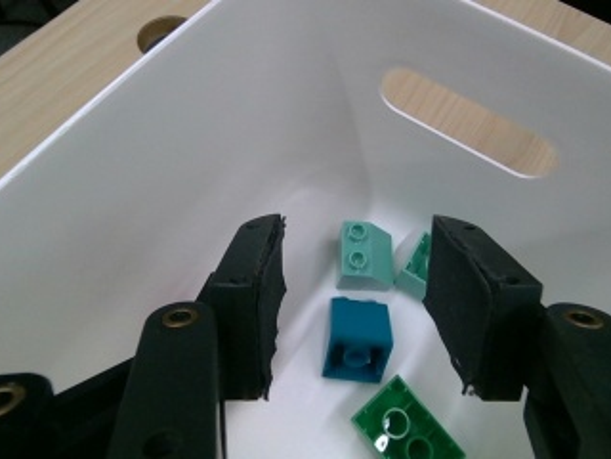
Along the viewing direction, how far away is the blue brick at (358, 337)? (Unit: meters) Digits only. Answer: 0.21
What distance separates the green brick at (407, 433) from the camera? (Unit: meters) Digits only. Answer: 0.19
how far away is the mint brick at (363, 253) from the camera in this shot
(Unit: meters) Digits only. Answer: 0.22
